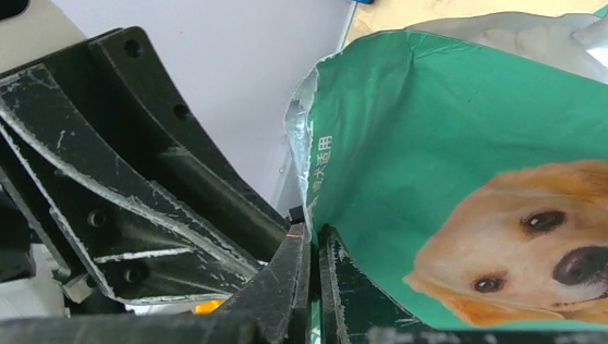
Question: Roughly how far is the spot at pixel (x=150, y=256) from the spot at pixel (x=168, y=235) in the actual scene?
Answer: About 16 mm

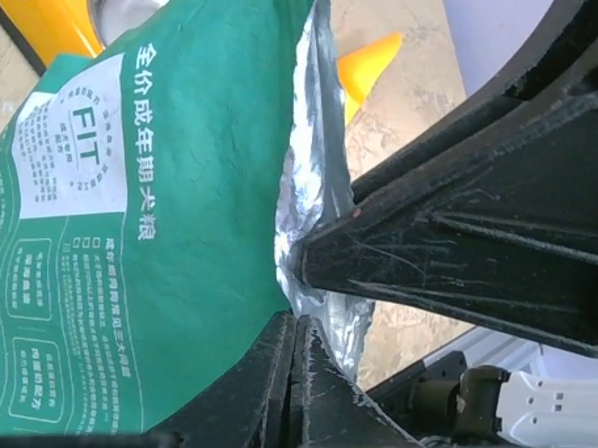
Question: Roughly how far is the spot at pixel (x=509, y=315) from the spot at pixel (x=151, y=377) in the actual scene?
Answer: About 112 mm

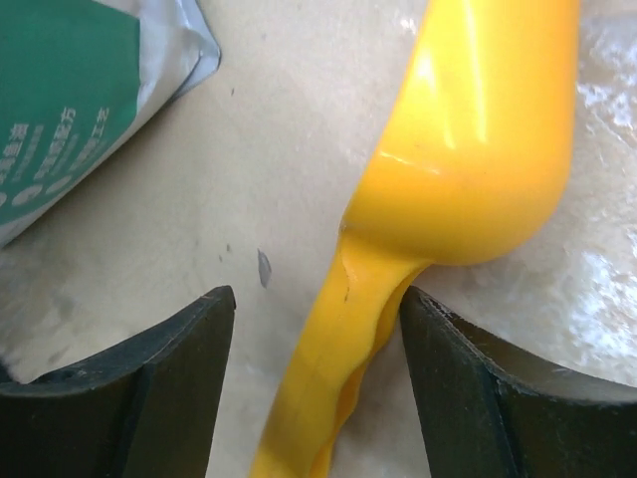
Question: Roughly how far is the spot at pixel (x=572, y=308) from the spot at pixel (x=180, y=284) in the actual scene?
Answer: About 155 mm

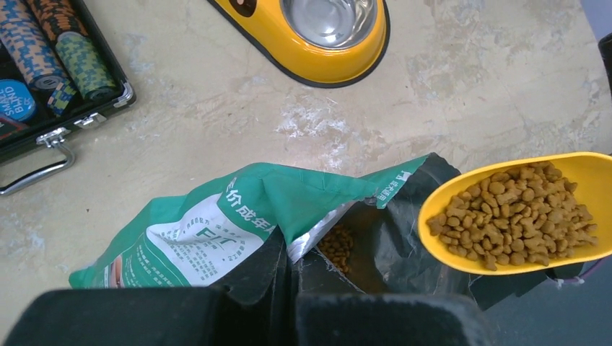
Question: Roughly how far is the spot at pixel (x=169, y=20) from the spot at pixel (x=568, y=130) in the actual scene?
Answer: About 679 mm

